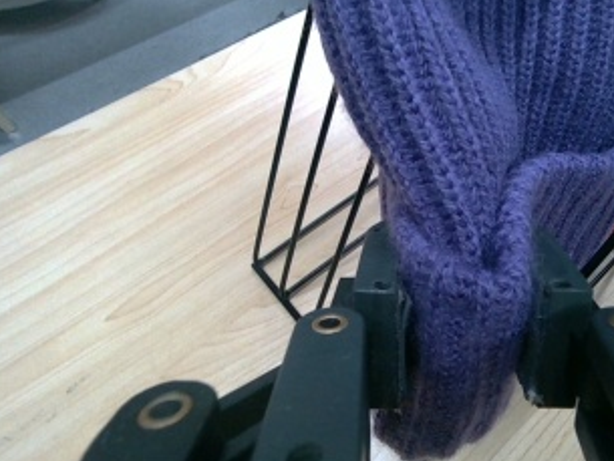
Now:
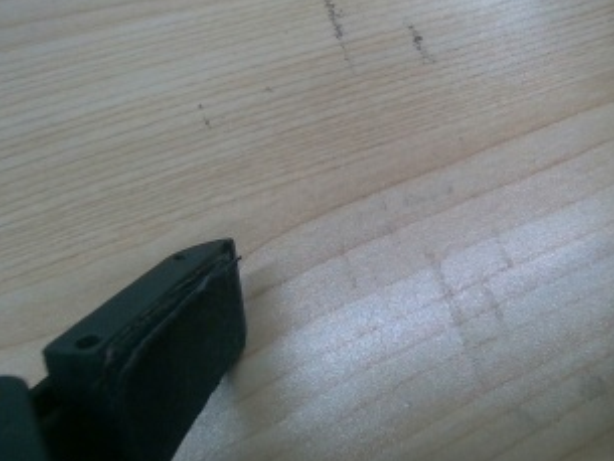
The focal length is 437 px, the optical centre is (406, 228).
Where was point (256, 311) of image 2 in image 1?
out of view
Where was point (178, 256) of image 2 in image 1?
on the gripper
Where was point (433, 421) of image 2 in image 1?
out of view
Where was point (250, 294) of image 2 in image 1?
out of view
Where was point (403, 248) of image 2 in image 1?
out of view
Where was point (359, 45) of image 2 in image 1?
out of view
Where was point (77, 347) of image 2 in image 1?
on the gripper
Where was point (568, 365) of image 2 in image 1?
out of view
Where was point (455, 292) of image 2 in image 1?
out of view
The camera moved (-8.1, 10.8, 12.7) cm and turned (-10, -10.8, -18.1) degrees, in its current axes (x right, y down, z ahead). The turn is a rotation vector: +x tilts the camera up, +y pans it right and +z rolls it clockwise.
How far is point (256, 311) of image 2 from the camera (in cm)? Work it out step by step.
Same point in image 1: out of view, so can't triangulate
Depth by eye ≈ 9.8 cm
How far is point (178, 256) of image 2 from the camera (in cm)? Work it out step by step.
Same point in image 1: it moves with the camera, so can't triangulate
Depth by eye ≈ 7.7 cm
